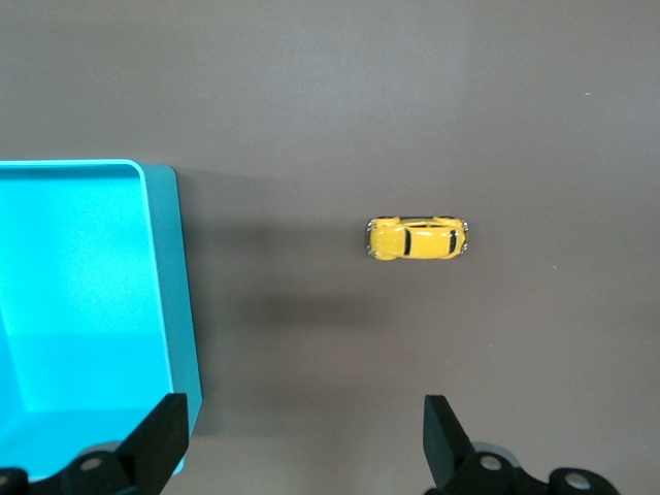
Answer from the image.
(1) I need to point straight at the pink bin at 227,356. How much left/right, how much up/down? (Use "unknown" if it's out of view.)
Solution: unknown
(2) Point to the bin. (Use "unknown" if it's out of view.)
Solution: 170,279
